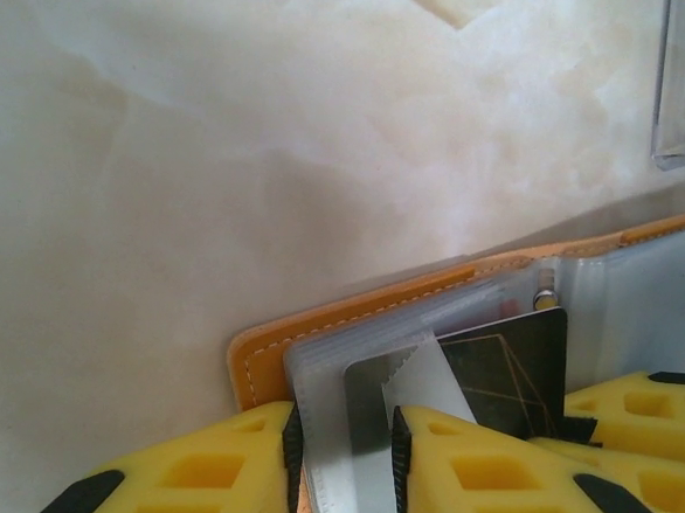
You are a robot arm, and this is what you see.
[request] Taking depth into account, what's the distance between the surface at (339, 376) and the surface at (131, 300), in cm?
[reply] 4
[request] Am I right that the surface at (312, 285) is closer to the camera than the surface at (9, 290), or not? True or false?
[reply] False
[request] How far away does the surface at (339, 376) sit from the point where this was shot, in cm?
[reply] 9
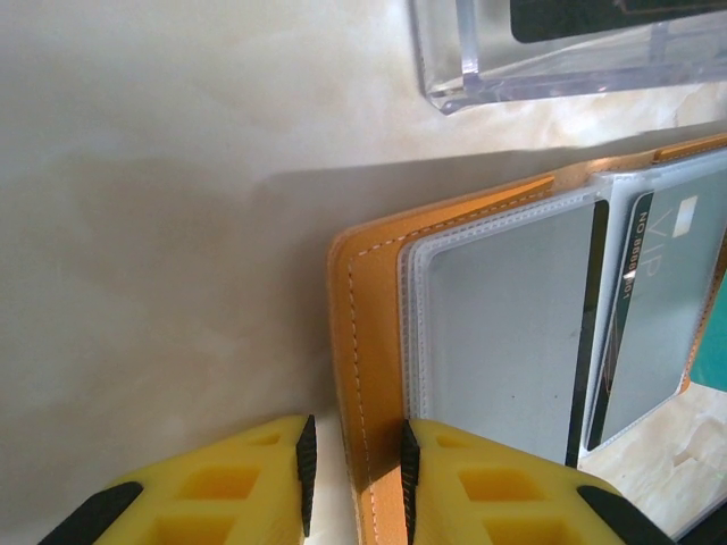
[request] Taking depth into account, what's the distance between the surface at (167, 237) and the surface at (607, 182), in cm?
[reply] 10
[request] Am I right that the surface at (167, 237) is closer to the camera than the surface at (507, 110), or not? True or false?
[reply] True
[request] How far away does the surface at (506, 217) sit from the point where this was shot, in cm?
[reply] 9
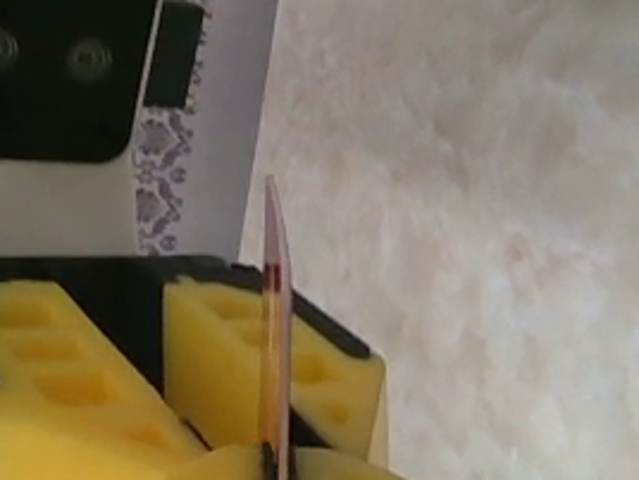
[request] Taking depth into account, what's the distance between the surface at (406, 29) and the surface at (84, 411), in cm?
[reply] 44
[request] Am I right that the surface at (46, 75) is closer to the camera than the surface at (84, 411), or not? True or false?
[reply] False
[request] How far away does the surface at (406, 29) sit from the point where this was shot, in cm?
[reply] 53
